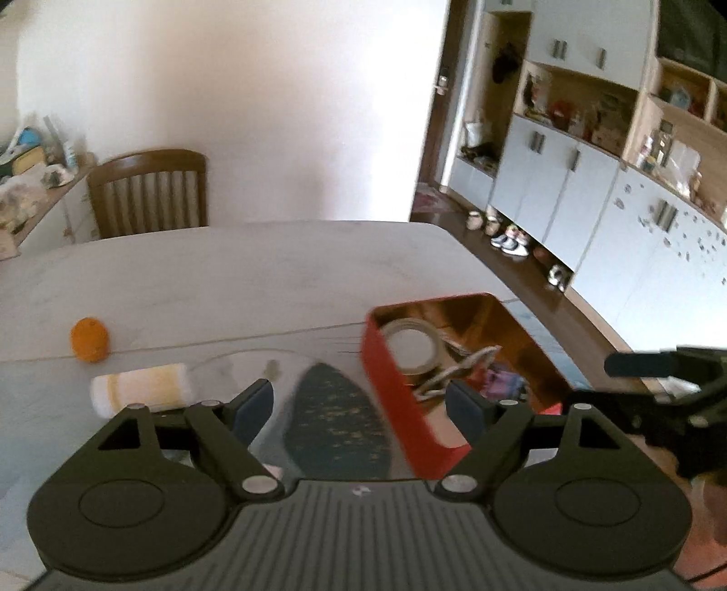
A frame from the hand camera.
Along the camera's viewing axis, the spot at pixel x=632, y=220 is 140.3 centimeters out.
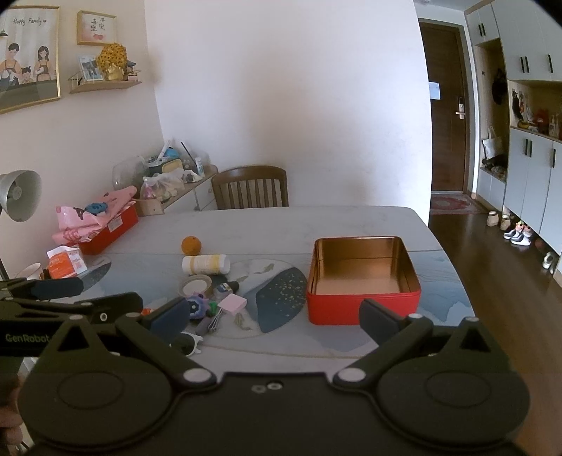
Along the camera's viewing axis, the spot at pixel x=403, y=150 is 125.4 centimeters out.
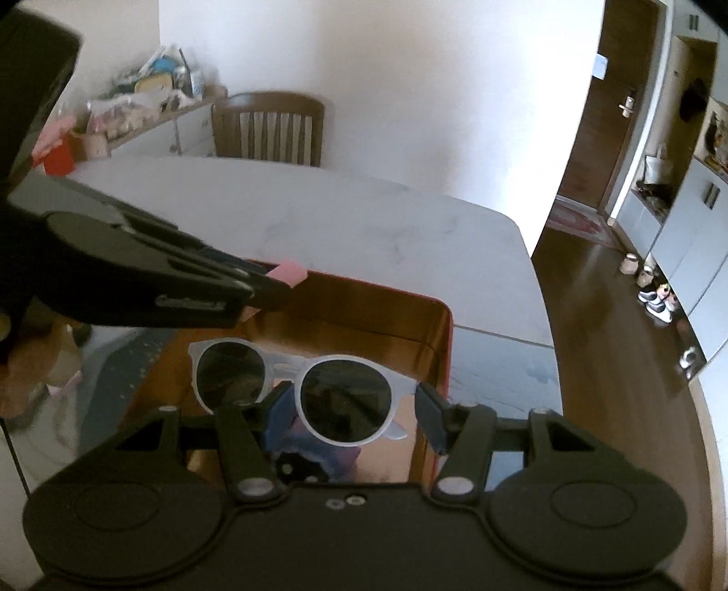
Along the camera's viewing axis, the spot at pixel x=339, y=373 is 14.1 centimeters out.
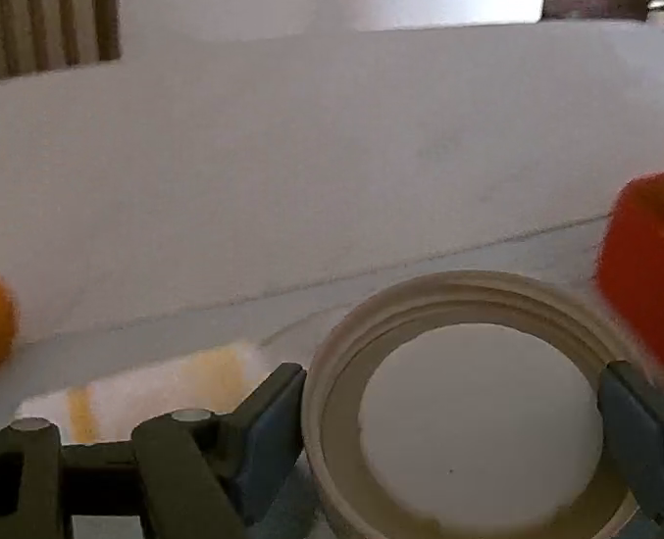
Along the camera's viewing axis, the spot at pixel x=587, y=129 is 51.5 centimeters out.
